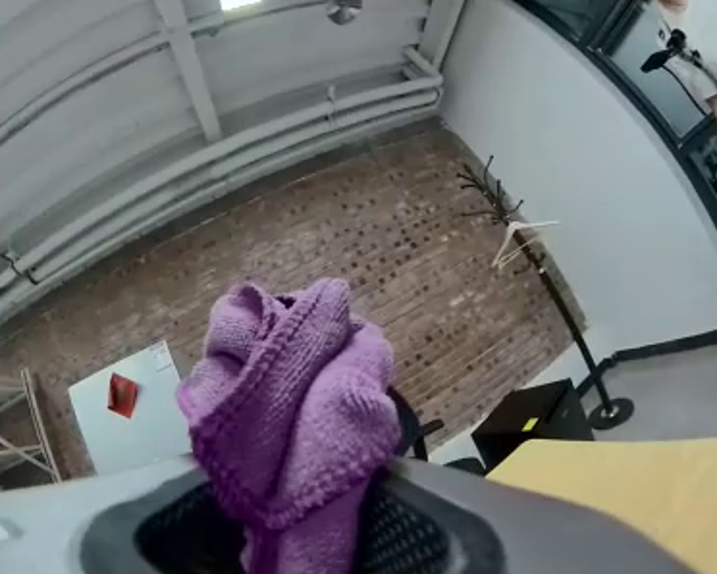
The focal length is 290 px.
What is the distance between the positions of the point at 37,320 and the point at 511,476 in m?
2.785

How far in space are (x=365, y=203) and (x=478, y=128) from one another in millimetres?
1217

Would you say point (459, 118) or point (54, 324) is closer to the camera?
point (54, 324)

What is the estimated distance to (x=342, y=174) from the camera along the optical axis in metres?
2.125

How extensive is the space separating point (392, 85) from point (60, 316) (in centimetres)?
289.1

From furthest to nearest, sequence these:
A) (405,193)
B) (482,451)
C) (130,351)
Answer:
(405,193)
(130,351)
(482,451)

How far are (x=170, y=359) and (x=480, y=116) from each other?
271.3cm

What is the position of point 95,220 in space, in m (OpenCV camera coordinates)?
(-1.518, -0.442, 1.266)

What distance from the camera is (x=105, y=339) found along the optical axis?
4.628 feet

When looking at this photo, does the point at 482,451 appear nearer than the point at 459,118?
Yes

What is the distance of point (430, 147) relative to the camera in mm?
2376

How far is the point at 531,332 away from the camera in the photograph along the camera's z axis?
1972 millimetres

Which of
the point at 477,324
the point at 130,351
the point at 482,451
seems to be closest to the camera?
the point at 482,451

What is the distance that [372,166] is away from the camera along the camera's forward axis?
7.207 ft

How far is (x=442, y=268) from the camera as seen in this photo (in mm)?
1997

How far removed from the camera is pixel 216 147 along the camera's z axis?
59.58 inches

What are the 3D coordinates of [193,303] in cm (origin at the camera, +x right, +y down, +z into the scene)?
(-102.0, 9.1, 161.3)

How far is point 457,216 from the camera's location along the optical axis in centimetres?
216.3

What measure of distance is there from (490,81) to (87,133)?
9.044ft

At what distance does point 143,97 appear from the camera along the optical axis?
4.111ft

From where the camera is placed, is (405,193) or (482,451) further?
(405,193)

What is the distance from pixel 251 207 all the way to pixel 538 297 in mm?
2166

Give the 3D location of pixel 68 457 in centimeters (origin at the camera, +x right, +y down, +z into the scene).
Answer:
(-183.7, 110.7, 109.6)
